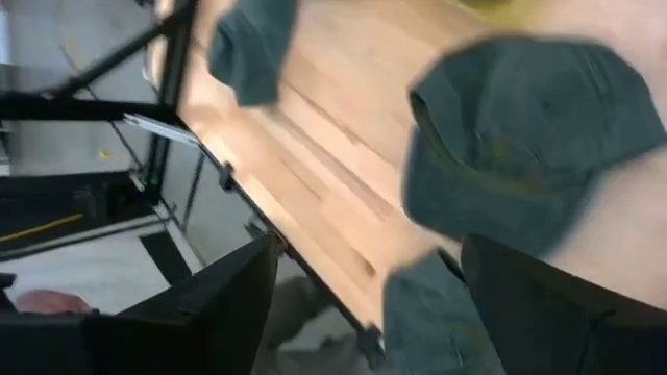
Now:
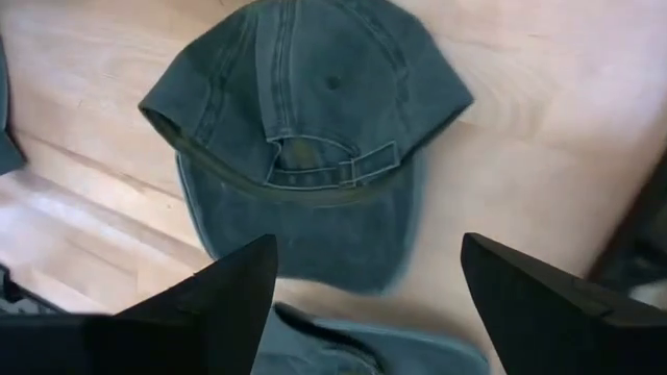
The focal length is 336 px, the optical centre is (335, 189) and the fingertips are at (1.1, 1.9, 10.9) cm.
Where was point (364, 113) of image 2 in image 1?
[562, 133]
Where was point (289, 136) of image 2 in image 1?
[492, 134]
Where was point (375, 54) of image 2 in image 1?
[590, 93]
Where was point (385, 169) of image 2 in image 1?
[565, 180]
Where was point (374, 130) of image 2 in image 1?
[566, 148]
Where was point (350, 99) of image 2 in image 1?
[555, 120]
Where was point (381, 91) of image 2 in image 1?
[585, 120]
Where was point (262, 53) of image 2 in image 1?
[497, 73]
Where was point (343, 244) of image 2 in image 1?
[502, 225]
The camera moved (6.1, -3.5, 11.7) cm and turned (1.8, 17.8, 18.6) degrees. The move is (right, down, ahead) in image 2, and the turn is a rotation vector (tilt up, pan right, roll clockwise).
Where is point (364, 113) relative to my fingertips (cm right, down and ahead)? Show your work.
In image 1: (562, 133)
Lens distortion: small
With the camera's turn undone = (562, 133) rotated by (-1.8, -17.8, -18.6) degrees = (411, 106)
Parallax in x = 411 - 364 = 47 px
Pixels from centre = 411 - 335 = 76 px
Depth = (focal length * move right - pixels from centre * move ahead) / parallax = (336 * 6.1 - 76 * 11.7) / 47 = (2049.6 - 889.2) / 47 = 1160.4 / 47 = 24.7 cm
Right of the camera = (x - centre x) * depth / focal length = (364 - 335) * 24.7 / 336 = 2.1 cm
Down from the camera = (y - centre y) * depth / focal length = (113 - 189) * 24.7 / 336 = -5.6 cm
From the fingertips = (right, down, depth) - fingertips = (2.1, -5.6, 24.7) - (1.1, 1.9, 10.9) = (1.0, -7.5, 13.8) cm
Between the fingers? no
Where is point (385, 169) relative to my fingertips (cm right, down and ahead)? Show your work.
In image 1: (565, 180)
Lens distortion: too large to triangulate
Depth: about 22.4 cm
Right of the camera = (x - centre x) * depth / focal length = (385 - 335) * 22.4 / 336 = 3.3 cm
Down from the camera = (y - centre y) * depth / focal length = (169 - 189) * 22.4 / 336 = -1.3 cm
From the fingertips = (right, down, depth) - fingertips = (3.3, -1.3, 22.4) - (1.1, 1.9, 10.9) = (2.2, -3.2, 11.5) cm
Between the fingers? no
